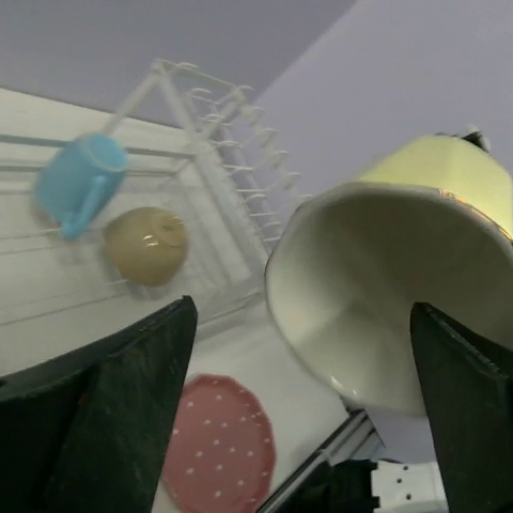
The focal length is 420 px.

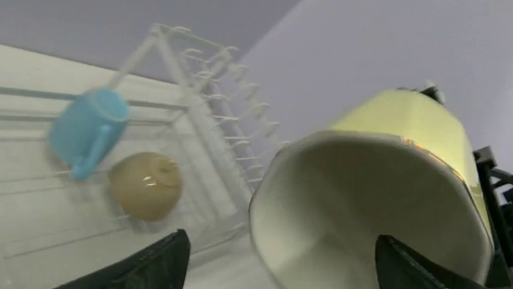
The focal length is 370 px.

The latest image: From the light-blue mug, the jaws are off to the right as seen in the photo.
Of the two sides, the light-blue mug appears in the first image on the left.
